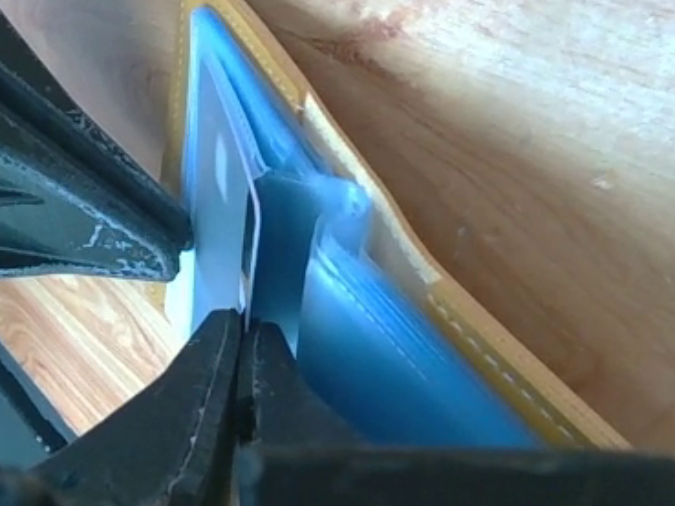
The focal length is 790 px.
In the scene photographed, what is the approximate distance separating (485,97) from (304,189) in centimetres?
3.3

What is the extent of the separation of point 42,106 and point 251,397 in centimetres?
10.5

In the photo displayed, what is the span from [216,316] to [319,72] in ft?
0.169

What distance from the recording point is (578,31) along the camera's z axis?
11.4 cm

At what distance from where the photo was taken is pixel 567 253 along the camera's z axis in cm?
12.6

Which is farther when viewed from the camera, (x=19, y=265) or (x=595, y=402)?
(x=19, y=265)

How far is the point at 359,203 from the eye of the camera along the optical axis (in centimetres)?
13.1

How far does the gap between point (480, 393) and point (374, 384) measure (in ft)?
0.052

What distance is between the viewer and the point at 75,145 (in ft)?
0.586

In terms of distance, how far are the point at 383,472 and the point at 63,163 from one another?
15.2cm

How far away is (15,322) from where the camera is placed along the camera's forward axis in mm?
339

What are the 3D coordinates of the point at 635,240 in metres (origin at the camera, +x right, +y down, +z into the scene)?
(0.043, -0.002, 0.117)

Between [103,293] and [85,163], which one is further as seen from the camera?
[103,293]

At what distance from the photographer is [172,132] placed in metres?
0.198

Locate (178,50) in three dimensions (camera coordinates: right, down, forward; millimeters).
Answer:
(-38, -49, 186)

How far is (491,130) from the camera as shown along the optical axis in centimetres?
12.9

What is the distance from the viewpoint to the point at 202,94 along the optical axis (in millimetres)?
170

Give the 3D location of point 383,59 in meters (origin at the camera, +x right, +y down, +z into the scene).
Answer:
(0.008, -0.035, 0.141)

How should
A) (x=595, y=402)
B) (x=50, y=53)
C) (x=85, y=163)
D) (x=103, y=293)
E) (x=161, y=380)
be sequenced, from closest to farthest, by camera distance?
(x=161, y=380) → (x=595, y=402) → (x=85, y=163) → (x=50, y=53) → (x=103, y=293)

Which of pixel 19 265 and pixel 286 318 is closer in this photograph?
pixel 286 318

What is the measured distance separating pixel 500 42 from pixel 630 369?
5.4 centimetres

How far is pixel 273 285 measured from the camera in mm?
136

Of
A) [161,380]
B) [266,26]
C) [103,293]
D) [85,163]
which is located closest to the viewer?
[161,380]
